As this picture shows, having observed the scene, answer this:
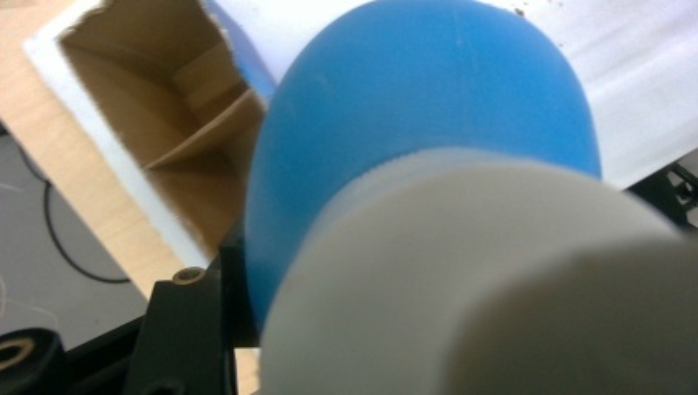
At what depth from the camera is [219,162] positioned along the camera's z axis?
37.8 cm

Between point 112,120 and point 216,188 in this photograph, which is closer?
point 112,120

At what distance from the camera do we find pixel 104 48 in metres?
0.275

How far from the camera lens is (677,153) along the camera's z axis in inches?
16.29

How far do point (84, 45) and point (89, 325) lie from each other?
130.2 centimetres

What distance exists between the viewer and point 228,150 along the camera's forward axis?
404 millimetres

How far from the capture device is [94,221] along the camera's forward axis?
45.1cm

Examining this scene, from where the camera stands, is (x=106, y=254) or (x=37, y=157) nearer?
(x=37, y=157)

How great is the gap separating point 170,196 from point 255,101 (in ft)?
0.305

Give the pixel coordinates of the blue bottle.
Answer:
[428,124]

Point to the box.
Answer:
[203,152]

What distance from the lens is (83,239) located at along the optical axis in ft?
3.780

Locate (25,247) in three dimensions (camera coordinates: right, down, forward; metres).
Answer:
(-1.057, 0.163, 1.157)

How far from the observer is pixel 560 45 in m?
0.390

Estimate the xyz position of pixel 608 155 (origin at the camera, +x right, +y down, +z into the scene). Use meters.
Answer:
(0.302, -0.050, 0.414)

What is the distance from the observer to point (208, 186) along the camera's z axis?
323 millimetres

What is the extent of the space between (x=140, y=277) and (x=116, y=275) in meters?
0.881

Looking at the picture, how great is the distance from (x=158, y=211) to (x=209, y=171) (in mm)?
145

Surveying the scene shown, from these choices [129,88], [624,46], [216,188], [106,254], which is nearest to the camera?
[129,88]
